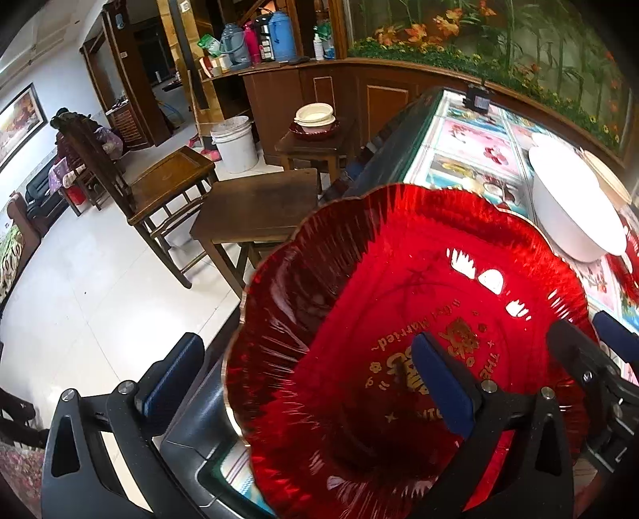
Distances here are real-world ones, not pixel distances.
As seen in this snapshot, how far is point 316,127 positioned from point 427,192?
2.664 feet

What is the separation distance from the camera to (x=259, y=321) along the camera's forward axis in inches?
4.23

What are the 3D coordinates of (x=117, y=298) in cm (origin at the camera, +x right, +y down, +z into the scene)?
(-113.3, 22.2, 114.1)

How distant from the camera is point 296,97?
1.145m

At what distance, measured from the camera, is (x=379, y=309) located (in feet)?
0.470

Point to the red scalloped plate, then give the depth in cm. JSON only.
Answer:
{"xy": [399, 339], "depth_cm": 12.9}

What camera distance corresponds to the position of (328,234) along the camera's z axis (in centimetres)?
14.0

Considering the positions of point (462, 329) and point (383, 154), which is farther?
point (383, 154)

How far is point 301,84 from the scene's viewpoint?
3.514 feet

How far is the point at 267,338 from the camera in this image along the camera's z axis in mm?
110

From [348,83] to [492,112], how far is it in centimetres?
99.2

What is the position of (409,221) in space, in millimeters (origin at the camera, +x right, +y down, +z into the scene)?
(77, -30, 172)

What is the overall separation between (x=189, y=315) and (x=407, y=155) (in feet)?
3.536

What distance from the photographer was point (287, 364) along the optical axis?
4.67 inches

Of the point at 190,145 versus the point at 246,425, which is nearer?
the point at 246,425

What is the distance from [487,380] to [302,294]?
0.098 metres

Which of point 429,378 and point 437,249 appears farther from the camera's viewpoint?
point 437,249

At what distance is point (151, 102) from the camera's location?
2302 mm
